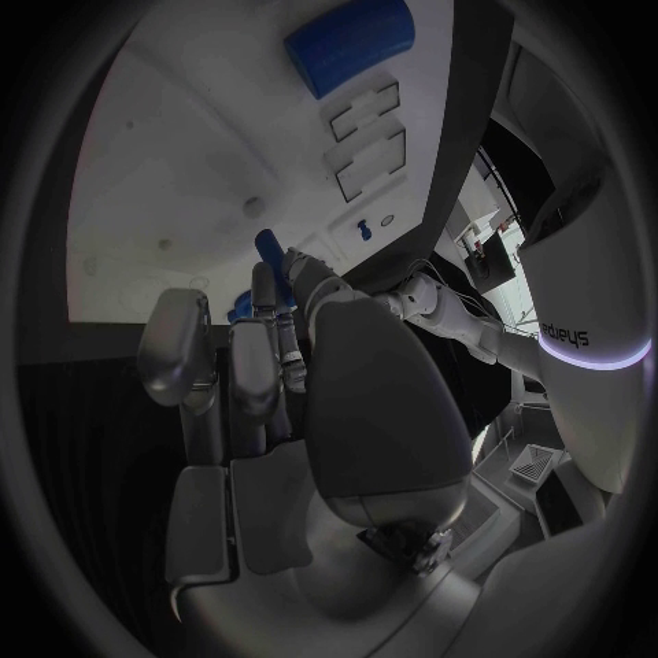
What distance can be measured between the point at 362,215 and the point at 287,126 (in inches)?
5.60

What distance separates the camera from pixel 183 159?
0.066 metres

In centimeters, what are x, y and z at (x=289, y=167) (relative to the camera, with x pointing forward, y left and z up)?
(12.3, 2.7, 10.1)

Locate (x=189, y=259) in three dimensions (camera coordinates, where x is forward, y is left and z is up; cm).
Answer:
(13.0, 11.6, 4.8)

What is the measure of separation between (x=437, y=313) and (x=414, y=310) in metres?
0.083

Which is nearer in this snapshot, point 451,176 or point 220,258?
point 220,258

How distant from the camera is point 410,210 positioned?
10.07 inches

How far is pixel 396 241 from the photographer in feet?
1.132

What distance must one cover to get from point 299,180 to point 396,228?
0.697 feet

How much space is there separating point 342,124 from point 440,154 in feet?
0.536

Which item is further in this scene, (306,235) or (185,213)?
(306,235)

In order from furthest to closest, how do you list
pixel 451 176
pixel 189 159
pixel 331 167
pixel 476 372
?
pixel 476 372, pixel 451 176, pixel 331 167, pixel 189 159

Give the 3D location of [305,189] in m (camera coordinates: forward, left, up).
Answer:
(0.149, 0.018, 0.101)

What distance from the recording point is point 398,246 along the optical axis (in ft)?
1.210

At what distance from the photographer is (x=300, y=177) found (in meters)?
0.135

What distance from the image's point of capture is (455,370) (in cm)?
113.3

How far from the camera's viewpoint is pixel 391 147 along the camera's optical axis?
0.389 ft

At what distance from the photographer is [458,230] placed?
1232 millimetres

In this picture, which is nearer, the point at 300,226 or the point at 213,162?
the point at 213,162

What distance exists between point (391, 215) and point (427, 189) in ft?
0.223

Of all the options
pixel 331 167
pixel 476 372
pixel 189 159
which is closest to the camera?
pixel 189 159

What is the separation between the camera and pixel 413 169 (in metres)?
0.174

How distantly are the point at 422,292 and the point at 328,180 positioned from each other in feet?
1.186
